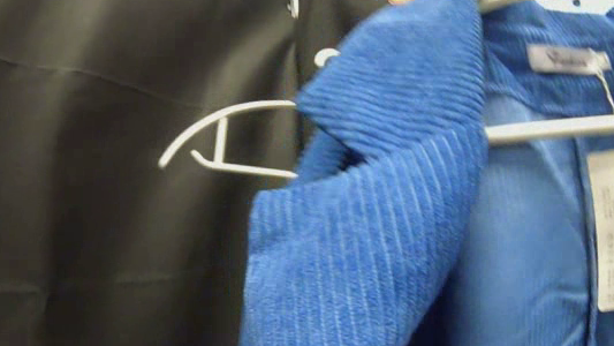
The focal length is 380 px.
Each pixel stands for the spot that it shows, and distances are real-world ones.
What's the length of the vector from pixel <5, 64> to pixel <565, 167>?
Around 673 mm

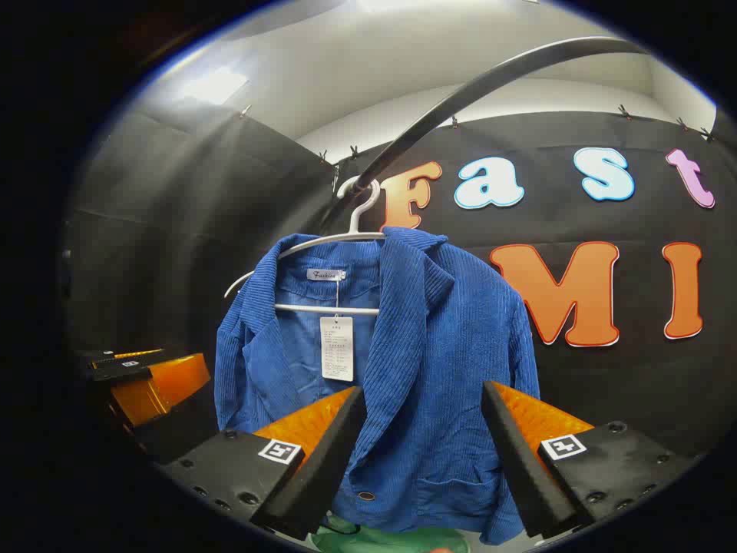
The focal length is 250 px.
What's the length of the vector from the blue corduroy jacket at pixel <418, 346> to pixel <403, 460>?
Around 158 mm

